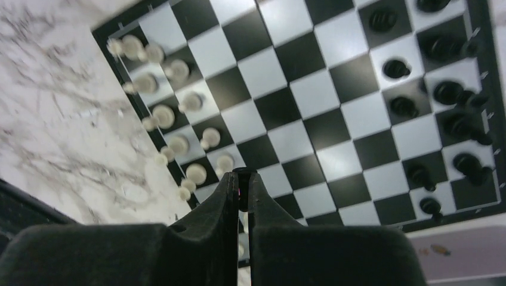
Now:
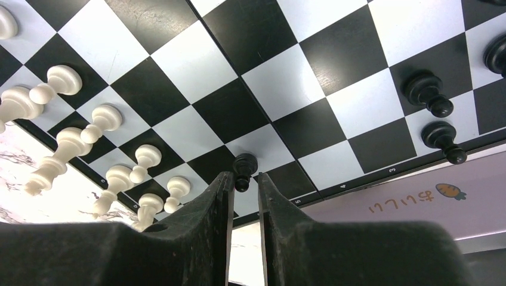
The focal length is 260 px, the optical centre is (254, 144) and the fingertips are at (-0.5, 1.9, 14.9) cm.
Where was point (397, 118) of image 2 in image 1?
[404, 191]
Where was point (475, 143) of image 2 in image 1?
[455, 217]
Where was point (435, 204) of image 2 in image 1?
[430, 257]
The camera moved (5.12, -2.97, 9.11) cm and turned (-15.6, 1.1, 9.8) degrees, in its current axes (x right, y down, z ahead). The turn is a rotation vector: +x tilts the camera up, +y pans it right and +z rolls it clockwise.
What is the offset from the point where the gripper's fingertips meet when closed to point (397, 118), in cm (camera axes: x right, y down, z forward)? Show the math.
In image 1: (404, 191)
Lens distortion: small
With the camera's turn undone = (404, 191) rotated by (15.6, -1.1, -9.8) degrees = (397, 94)
Parallax in y = 94 - 118 = -24 px
Pixels from centre = 94 - 144 = -50 px
Depth = (focal length × move down - pixels from centre × move ahead) / parallax = (260 × (-2.97) - (-50) × 9.11) / (-24) = (-772.2 - (-455.5)) / (-24) = -316.7 / (-24) = 13.2 cm
Right of the camera = (x - centre x) × depth / focal length = (397 - 254) × 13.2 / 260 = 7.3 cm
Down from the camera = (y - centre y) × depth / focal length = (118 - 144) × 13.2 / 260 = -1.3 cm
From the fingertips = (right, down, depth) - fingertips = (7.3, -1.3, 13.2) - (-0.5, 1.9, 14.9) = (7.8, -3.2, -1.7) cm
Would the fingertips close on that exact spot? no
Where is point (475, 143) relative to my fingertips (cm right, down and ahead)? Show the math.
In image 1: (455, 217)
Lens distortion: small
With the camera's turn undone = (455, 217) rotated by (15.6, -1.1, -9.8) degrees = (446, 111)
Parallax in y = 111 - 143 = -32 px
Pixels from centre = 111 - 144 = -33 px
Depth = (focal length × move down - pixels from centre × move ahead) / parallax = (260 × (-2.97) - (-33) × 9.11) / (-32) = (-772.2 - (-300.63)) / (-32) = -471.57 / (-32) = 14.7 cm
Right of the camera ≈ 12.7 cm
Down from the camera ≈ -0.1 cm
From the fingertips = (right, down, depth) - fingertips = (12.7, -0.1, 14.7) - (-0.5, 1.9, 14.9) = (13.2, -2.0, -0.2) cm
Would the fingertips close on that exact spot? no
